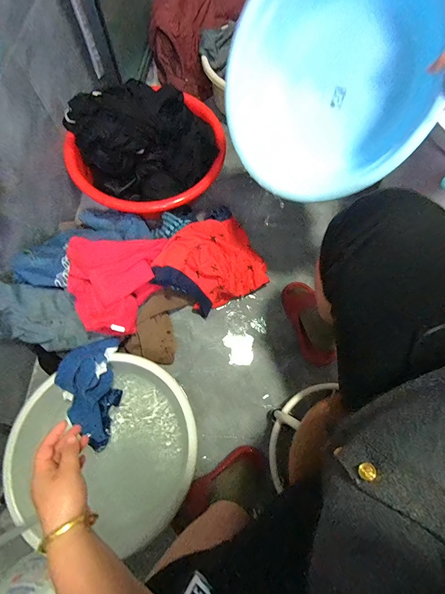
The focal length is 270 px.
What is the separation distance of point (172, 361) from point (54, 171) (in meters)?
0.651

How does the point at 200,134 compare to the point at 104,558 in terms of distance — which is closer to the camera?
the point at 104,558

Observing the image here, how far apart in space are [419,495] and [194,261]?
1.879 feet

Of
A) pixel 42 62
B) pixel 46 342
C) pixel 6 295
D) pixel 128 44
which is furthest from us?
pixel 128 44

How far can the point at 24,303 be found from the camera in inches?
23.08

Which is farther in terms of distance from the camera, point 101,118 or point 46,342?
point 101,118

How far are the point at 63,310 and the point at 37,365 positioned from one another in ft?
0.709

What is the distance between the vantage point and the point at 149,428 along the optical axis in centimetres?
69.5

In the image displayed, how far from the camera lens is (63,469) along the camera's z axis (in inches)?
13.10

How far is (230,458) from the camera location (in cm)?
64.1

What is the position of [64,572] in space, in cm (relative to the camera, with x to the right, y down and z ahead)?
(-16.1, 28.0, 27.3)

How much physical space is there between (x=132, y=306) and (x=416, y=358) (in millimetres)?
550

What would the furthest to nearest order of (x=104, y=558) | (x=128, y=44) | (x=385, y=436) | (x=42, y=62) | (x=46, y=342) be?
(x=128, y=44) → (x=42, y=62) → (x=46, y=342) → (x=104, y=558) → (x=385, y=436)

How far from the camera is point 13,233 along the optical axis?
63.7cm

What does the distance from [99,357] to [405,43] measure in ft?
2.663

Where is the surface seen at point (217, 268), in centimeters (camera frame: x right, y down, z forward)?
(-1.4, -7.4, 71.4)

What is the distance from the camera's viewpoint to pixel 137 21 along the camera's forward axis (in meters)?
1.384

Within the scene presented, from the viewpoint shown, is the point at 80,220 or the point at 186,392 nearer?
the point at 186,392

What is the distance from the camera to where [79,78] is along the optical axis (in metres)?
0.861

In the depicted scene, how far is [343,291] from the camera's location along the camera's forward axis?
0.475 m

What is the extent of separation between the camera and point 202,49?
95.1 centimetres

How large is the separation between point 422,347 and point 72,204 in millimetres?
973

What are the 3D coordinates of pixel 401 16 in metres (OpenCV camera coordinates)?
(0.281, -0.442, 0.424)
